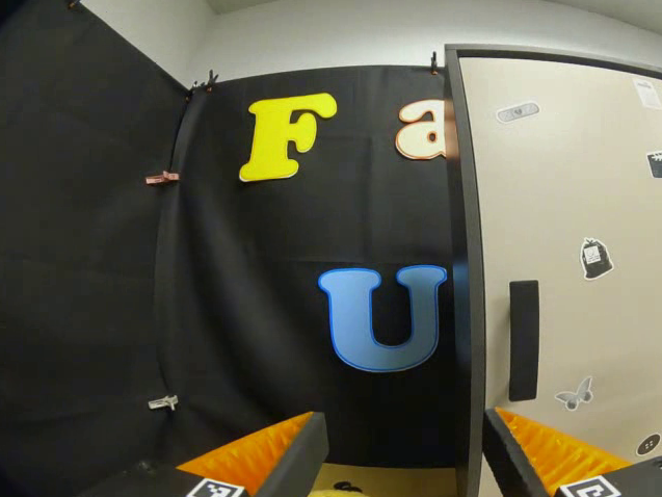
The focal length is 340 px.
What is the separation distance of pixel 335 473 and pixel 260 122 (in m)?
1.206

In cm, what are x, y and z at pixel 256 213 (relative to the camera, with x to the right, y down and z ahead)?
(-21.5, -11.1, 92.5)

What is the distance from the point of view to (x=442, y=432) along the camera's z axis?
731mm

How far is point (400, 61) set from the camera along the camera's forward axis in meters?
0.994

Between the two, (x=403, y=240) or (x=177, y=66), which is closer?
(x=403, y=240)

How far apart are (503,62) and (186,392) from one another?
112.1cm

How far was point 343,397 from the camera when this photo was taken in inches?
31.22

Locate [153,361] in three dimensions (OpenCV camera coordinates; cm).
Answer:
(-50.3, 33.2, 77.0)

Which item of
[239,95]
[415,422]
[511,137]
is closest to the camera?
[511,137]

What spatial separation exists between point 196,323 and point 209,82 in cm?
95.2

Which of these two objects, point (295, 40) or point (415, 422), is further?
point (295, 40)

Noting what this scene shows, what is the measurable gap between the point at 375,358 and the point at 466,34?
1.321m

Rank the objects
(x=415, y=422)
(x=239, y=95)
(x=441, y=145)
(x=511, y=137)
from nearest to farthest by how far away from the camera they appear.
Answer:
(x=511, y=137) → (x=415, y=422) → (x=441, y=145) → (x=239, y=95)

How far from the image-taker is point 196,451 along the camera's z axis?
2.425ft

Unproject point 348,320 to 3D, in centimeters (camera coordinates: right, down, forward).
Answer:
(4.1, 20.7, 82.6)

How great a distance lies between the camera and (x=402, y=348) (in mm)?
792

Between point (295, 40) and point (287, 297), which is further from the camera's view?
point (295, 40)

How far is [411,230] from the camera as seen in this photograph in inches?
33.54

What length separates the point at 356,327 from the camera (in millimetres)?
820

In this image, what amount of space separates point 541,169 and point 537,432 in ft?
1.308

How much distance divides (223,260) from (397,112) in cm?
70.6

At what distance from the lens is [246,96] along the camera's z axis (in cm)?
102.4

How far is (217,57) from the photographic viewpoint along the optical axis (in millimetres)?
1130
